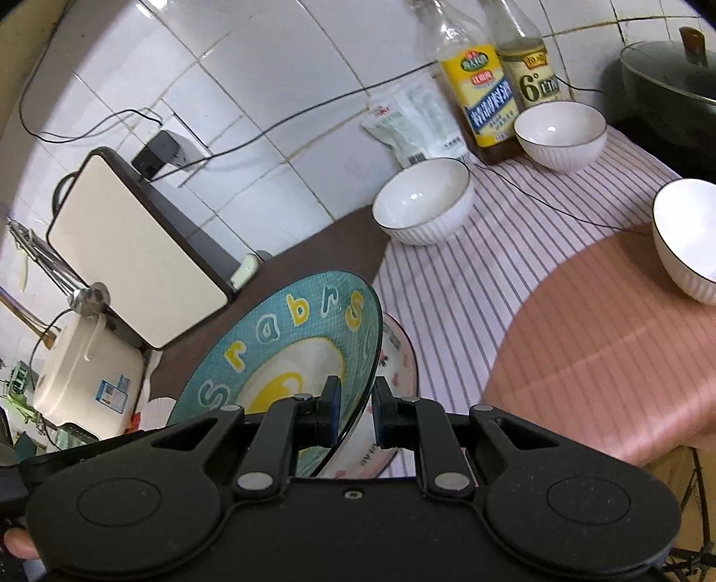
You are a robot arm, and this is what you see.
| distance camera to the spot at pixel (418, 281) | 334 millimeters |
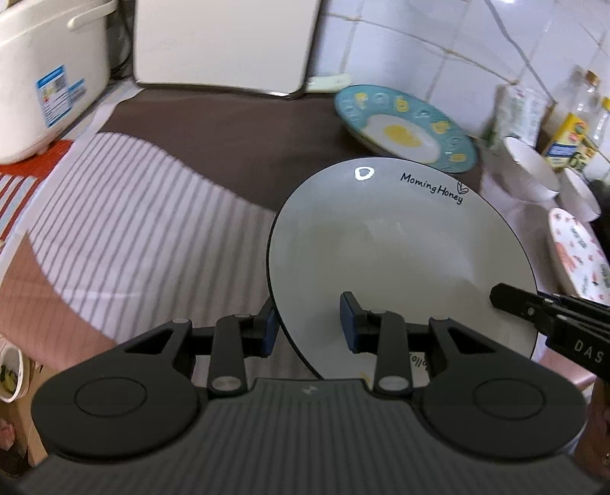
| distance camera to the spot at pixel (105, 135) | 236 millimeters |
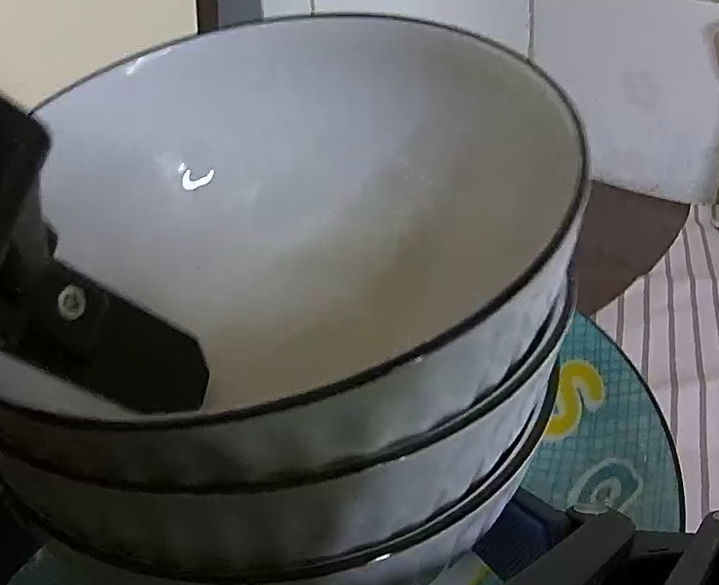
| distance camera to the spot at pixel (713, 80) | 322 millimeters |
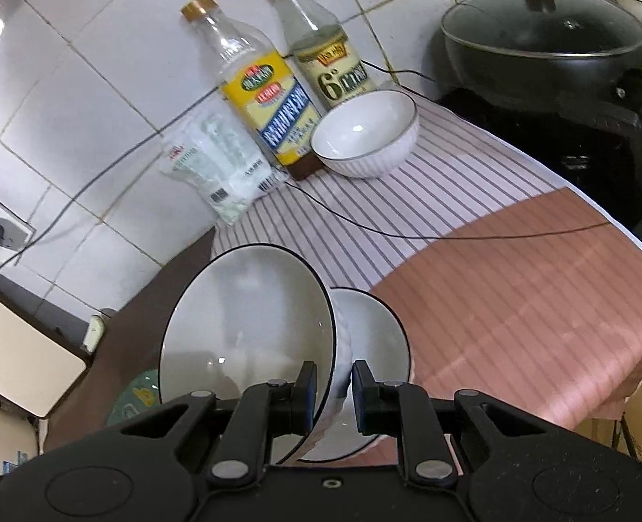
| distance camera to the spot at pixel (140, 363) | 389 millimeters |
